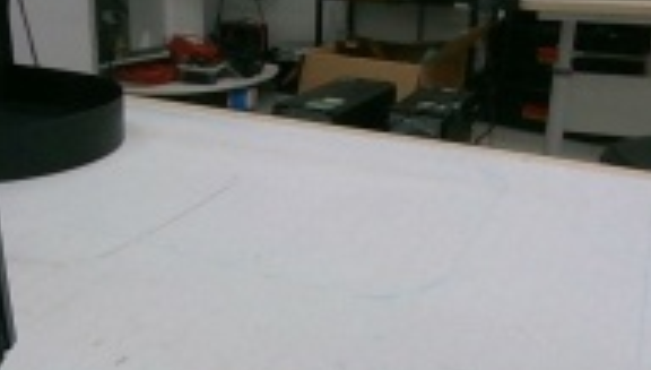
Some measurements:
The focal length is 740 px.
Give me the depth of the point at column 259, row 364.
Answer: 234 mm
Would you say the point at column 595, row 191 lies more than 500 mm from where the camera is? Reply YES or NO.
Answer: NO
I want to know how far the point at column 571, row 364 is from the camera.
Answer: 241 mm
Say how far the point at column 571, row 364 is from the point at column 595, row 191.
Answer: 169 mm
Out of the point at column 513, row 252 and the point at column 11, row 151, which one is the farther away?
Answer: the point at column 11, row 151
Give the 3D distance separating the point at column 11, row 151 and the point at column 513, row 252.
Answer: 258 mm
